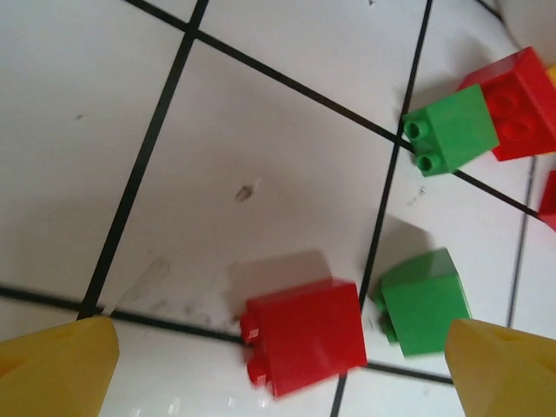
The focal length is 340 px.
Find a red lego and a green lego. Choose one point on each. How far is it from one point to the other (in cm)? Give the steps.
Red lego: pixel (304, 329), depth: about 11.7 cm
Green lego: pixel (450, 130), depth: about 15.1 cm
Difference in the image plane: about 10.2 cm
Depth difference = 15.1 - 11.7 = 3.4 cm
Straight-line distance = sqrt(difference in the image plane^2 + depth difference^2) = sqrt(10.2^2 + 3.4^2) = 10.8 cm
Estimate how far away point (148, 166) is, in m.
0.114
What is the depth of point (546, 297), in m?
0.199
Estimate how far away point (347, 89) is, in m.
0.149
